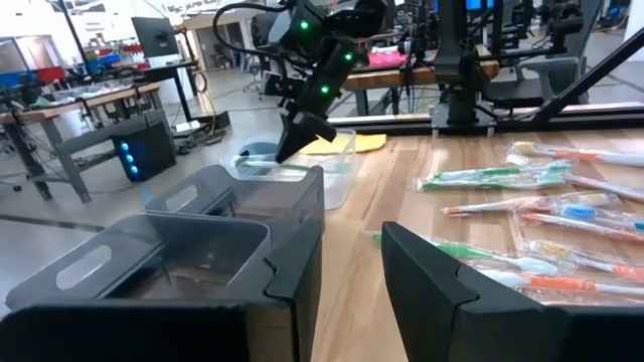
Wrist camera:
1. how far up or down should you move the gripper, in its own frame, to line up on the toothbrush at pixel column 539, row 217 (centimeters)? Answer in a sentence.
Move 11.8 cm down.
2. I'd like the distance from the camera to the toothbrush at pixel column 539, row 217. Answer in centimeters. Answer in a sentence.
I'd estimate 39.4 cm.
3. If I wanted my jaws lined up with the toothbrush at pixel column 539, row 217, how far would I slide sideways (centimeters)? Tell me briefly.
25.2 cm right.
